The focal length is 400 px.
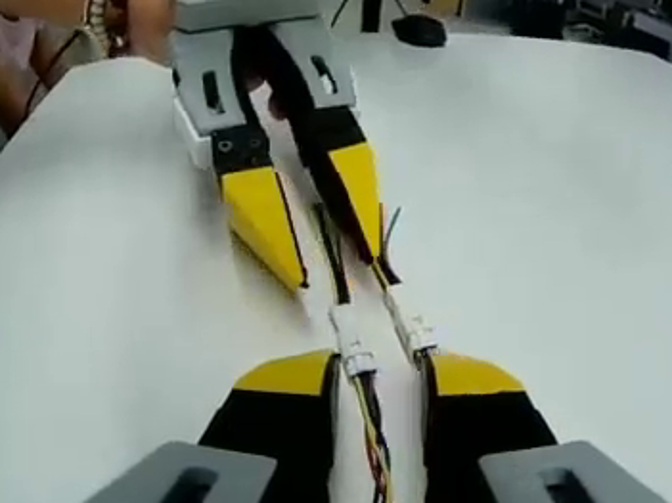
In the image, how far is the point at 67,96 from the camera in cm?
35.2

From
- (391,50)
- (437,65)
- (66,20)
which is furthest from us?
(391,50)

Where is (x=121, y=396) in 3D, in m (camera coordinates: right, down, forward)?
(-0.083, 0.060, 0.135)

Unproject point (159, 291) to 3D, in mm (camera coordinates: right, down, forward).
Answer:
(-81, 21, 175)

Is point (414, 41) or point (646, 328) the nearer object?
point (646, 328)

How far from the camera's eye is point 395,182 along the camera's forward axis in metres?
0.242

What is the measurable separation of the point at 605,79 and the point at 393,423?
1.888ft

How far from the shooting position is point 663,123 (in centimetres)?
34.4

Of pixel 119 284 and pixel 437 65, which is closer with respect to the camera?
pixel 119 284

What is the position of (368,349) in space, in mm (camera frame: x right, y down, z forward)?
(12, 39, 158)

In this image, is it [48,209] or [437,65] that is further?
[437,65]

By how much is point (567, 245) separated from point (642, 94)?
0.431 m

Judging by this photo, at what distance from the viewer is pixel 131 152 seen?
0.264 metres

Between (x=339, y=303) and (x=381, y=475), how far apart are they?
0.077m

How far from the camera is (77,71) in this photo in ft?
1.362

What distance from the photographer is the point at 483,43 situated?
531 millimetres

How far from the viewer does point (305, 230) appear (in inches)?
8.23

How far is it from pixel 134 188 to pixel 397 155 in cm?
17.5

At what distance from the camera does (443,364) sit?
0.349 ft

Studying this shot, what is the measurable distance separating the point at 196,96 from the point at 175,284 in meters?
0.086

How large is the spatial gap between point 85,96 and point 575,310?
0.463m

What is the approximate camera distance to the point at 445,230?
21.0 cm

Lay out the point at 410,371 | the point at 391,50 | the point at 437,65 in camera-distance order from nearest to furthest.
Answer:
the point at 410,371, the point at 437,65, the point at 391,50
